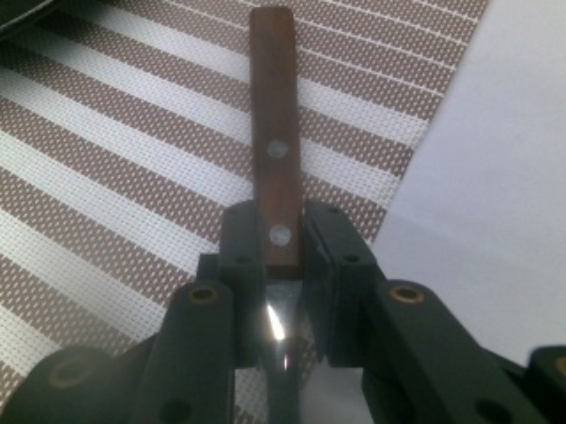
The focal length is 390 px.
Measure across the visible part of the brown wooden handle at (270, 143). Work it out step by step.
True size ≈ 1.2 cm
Endpoints: (254, 144), (298, 142)
Apparent size = √((298 - 254)² + (144 - 142)²) = 44 px
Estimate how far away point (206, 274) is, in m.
0.08
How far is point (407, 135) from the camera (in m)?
0.12
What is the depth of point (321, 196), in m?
0.11
